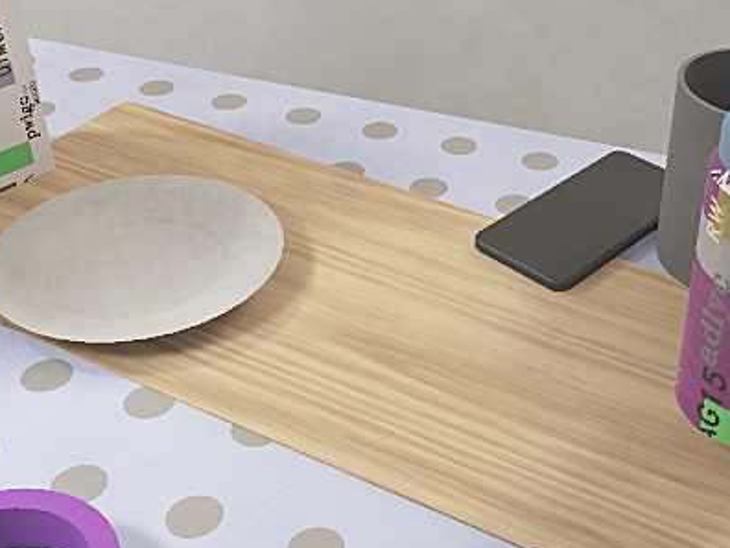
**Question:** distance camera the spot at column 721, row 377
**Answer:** 49.2 centimeters

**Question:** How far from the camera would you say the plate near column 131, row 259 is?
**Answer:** 64.9 centimeters

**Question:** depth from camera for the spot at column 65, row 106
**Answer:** 80.6 centimeters

